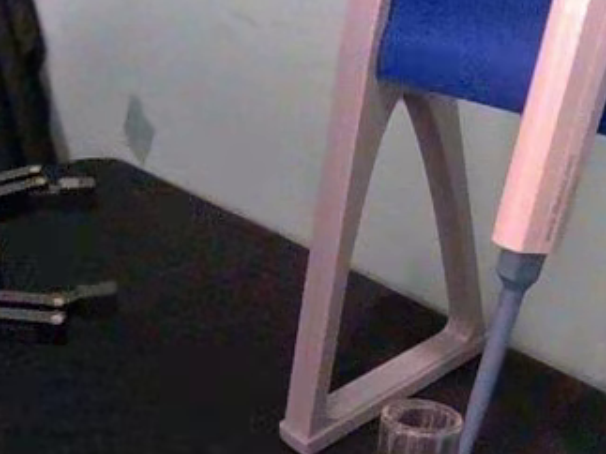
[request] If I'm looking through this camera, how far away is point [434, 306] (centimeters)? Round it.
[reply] 56 cm
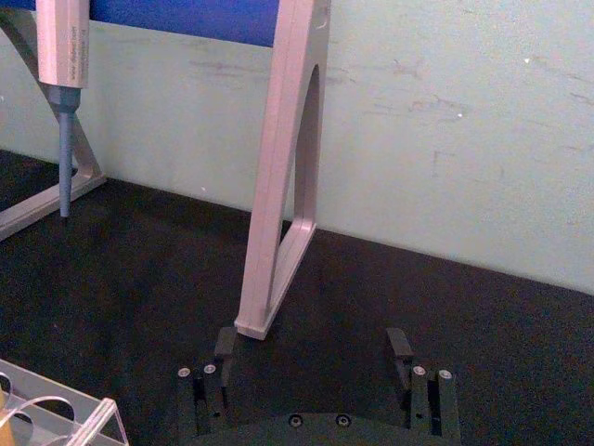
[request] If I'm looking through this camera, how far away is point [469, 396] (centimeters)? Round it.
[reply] 27 cm
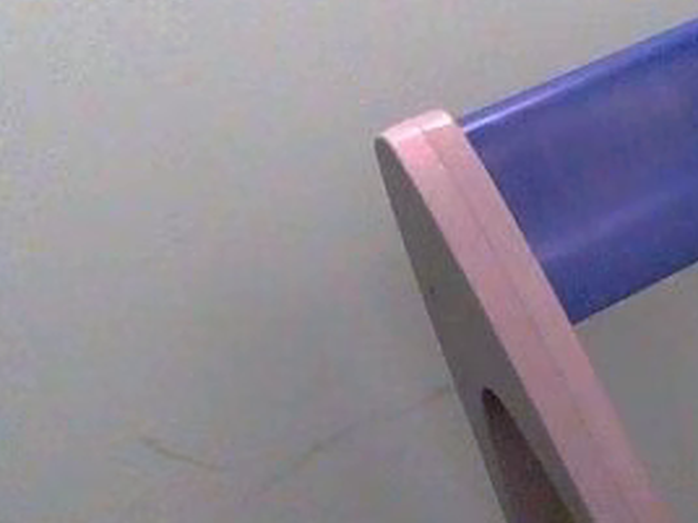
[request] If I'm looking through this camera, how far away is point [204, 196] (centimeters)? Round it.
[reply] 40 cm
